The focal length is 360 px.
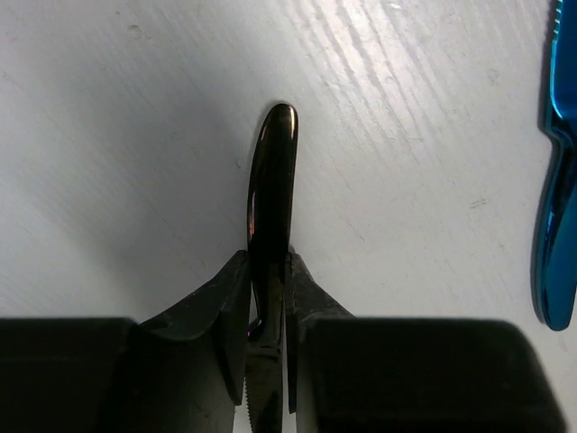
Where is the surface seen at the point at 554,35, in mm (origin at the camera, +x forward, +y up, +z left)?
(118, 62, -92)

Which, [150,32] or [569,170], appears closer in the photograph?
[150,32]

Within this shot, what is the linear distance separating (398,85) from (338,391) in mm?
118

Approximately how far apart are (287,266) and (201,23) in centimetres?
8.5

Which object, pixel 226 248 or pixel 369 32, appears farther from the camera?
pixel 226 248

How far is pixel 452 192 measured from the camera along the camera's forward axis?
0.142 m

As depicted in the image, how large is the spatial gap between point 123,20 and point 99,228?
7.7 cm

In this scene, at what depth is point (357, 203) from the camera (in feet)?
0.466

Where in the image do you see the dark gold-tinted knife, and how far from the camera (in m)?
(272,172), 0.130 m

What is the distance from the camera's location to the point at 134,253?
0.483 feet

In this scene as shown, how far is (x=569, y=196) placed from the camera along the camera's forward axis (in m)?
0.142

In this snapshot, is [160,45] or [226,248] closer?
[160,45]

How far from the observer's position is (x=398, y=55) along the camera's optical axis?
0.119m

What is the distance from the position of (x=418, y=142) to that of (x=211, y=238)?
89 millimetres

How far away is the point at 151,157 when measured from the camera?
13.0 cm

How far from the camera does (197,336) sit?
59 mm

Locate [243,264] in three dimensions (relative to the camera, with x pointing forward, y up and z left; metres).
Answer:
(0.126, -0.016, 0.013)

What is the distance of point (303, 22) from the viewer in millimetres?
114
